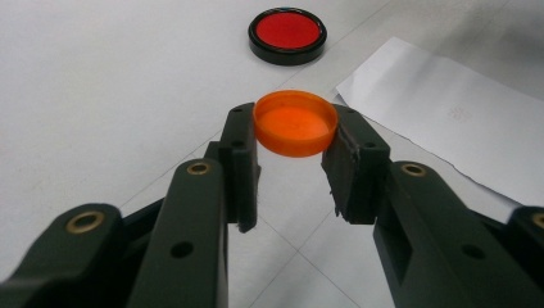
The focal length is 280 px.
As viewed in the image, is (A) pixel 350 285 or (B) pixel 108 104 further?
(B) pixel 108 104

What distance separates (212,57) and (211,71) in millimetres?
18

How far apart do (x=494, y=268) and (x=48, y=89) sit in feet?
0.91

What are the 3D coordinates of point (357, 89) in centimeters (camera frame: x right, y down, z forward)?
(6.8, -5.2, 22.1)

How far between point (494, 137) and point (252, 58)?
19.4 centimetres

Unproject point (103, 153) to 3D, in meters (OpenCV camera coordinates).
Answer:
(-0.111, -0.001, 0.182)

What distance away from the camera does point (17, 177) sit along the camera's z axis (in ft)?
0.56

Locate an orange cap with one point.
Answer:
[295,122]

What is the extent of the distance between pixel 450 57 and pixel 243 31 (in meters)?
0.19

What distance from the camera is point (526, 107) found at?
0.21 m

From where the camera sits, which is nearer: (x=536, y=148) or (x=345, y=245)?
(x=345, y=245)

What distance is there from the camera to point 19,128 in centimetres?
19.1

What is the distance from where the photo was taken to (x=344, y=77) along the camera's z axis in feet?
0.75

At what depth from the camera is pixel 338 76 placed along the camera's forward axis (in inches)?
9.05

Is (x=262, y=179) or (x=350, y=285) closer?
(x=350, y=285)

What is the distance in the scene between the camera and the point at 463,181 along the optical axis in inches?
6.96

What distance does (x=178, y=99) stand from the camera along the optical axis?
0.692 feet

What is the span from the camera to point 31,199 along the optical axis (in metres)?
0.16
